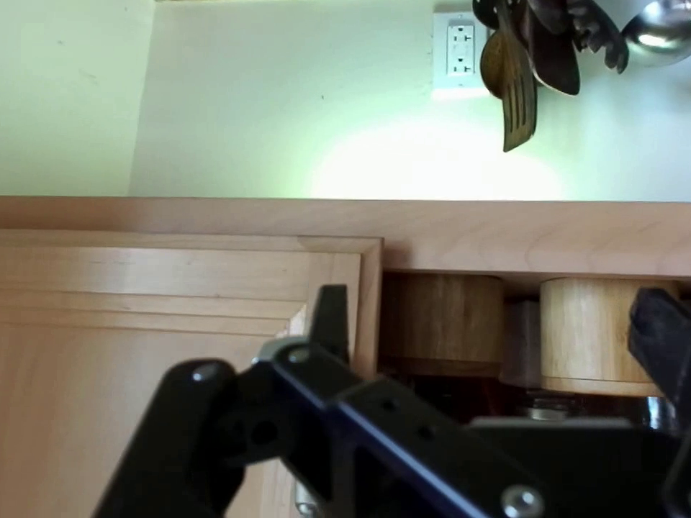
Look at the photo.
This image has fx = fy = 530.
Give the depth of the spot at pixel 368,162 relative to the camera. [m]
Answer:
~0.65 m
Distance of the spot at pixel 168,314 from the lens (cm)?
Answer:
~30 cm
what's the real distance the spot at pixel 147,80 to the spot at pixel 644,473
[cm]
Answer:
~77 cm
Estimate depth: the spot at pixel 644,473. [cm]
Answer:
~8 cm
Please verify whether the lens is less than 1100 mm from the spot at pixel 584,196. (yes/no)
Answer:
yes
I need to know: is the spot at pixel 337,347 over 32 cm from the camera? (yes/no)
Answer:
no
